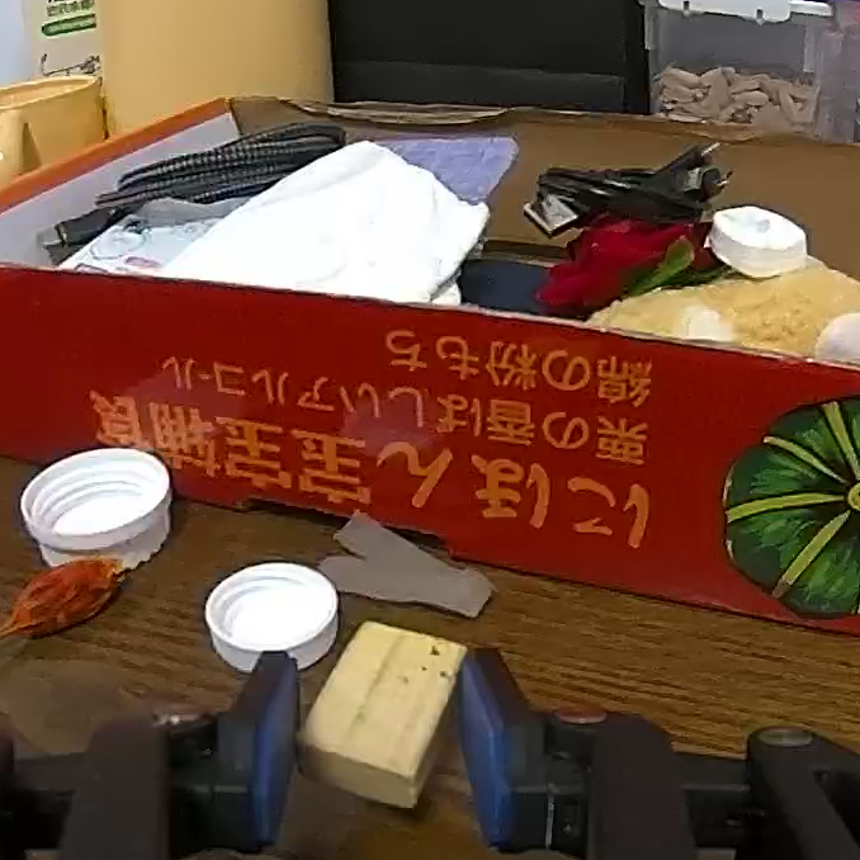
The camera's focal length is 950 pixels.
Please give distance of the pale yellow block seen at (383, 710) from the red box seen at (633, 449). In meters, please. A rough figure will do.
Around 0.09 meters, point to point.

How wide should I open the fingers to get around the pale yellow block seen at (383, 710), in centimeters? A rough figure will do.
I'd say 2 centimeters.

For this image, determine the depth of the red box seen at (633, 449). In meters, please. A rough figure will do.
0.20 meters or so.

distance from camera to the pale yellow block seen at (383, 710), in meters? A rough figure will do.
About 0.14 meters.

